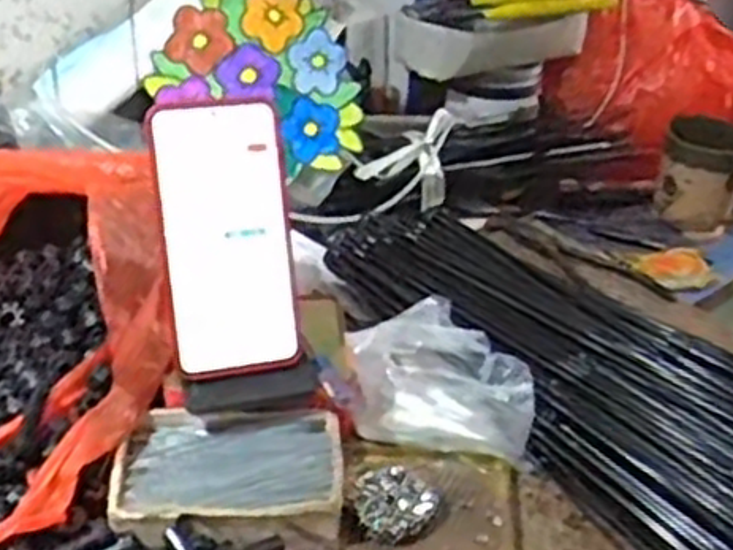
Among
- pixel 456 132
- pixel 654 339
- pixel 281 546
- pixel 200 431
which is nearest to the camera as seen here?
pixel 281 546

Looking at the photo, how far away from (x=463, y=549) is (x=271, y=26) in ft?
1.445

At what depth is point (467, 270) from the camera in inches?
30.29

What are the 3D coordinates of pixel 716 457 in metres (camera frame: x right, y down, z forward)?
(0.212, 0.110, 0.601)

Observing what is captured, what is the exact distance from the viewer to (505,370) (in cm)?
62.8

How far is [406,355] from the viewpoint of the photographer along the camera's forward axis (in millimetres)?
673

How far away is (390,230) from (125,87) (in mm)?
271

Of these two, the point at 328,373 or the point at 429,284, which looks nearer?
the point at 328,373

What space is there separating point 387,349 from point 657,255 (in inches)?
17.03

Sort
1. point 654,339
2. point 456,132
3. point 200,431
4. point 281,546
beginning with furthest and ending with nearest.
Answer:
point 456,132, point 654,339, point 200,431, point 281,546

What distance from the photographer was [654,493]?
59.0 cm

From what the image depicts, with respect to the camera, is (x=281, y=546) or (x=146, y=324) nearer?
(x=281, y=546)

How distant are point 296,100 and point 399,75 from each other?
8.47 inches

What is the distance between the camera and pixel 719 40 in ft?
3.374

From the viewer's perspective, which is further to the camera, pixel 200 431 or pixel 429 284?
pixel 429 284

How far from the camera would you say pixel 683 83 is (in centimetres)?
99.6

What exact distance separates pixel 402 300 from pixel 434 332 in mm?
89

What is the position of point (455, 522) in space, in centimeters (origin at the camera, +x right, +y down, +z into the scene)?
(5.3, 14.8, 60.3)

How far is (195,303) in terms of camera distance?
609mm

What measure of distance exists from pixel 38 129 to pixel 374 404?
0.364 m

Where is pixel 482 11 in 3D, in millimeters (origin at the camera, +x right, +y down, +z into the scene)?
(110, -250, 946)

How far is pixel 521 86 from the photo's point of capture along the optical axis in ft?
3.258

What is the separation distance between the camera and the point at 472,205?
36.42 inches
